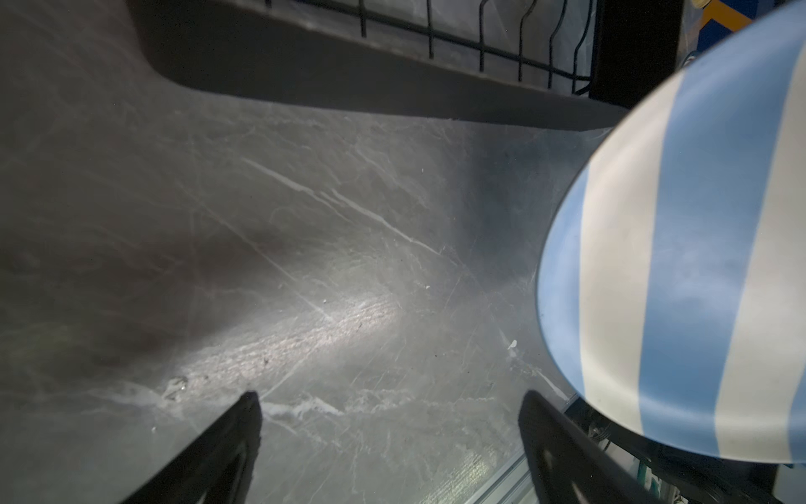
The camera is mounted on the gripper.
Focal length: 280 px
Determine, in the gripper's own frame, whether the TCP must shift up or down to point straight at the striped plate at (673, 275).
up
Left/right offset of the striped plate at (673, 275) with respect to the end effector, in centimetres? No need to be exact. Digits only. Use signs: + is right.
12
